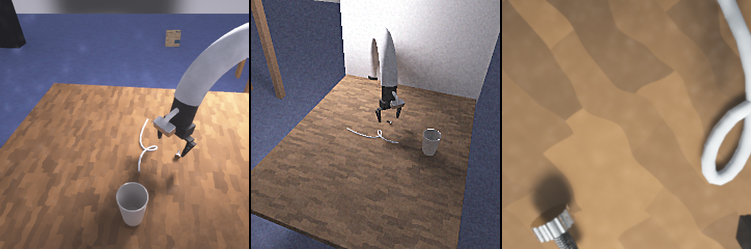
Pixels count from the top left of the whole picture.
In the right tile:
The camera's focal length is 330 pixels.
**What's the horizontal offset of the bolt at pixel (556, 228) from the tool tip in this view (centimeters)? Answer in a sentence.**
The lateral shift required before the jaws line up with the bolt at pixel (556, 228) is 2.2 centimeters to the left.

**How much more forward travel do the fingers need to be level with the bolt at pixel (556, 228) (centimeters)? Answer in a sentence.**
Measured along the approach axis, the fingertips are short of the bolt at pixel (556, 228) by 2.2 centimeters.

